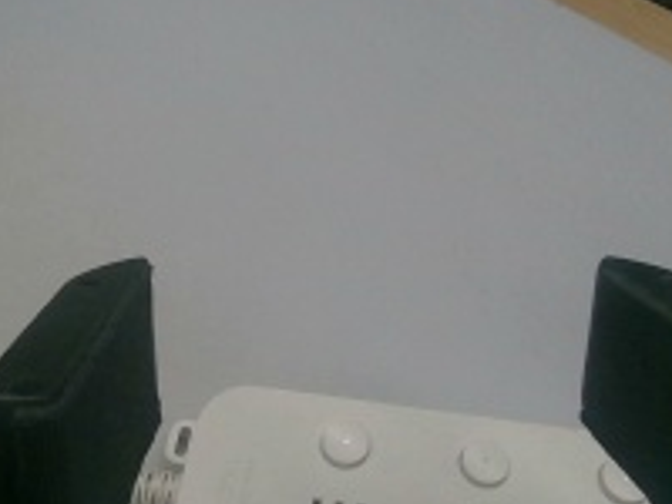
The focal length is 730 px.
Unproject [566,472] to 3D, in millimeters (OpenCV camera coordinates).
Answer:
(68, 66, 221)

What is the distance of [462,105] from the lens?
39.7 centimetres

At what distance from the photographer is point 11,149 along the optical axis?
339mm

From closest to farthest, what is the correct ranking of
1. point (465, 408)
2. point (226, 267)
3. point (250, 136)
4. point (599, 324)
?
point (599, 324)
point (465, 408)
point (226, 267)
point (250, 136)

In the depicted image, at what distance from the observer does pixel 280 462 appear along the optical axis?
21.3 centimetres

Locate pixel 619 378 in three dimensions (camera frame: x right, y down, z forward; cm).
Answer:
(3.7, 1.6, 9.7)

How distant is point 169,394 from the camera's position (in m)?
0.260

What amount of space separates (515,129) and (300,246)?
0.144 meters

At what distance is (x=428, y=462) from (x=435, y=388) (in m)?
0.058

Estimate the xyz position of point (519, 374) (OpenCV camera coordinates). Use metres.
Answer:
(0.069, 0.047, 0.283)

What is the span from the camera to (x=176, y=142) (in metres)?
0.355

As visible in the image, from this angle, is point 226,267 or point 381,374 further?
point 226,267

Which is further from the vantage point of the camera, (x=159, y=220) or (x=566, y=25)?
(x=566, y=25)

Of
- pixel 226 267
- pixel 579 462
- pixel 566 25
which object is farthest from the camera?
pixel 566 25

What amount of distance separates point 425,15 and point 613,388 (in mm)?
397

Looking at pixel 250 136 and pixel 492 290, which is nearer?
pixel 492 290

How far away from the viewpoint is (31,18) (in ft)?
1.370

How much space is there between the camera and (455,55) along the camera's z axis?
0.431 metres

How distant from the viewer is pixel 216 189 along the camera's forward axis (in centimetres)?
33.4

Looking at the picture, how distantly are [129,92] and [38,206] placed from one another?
0.092 metres

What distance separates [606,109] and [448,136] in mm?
96

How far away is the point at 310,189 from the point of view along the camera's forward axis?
341mm

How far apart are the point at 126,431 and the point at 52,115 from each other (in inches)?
12.23
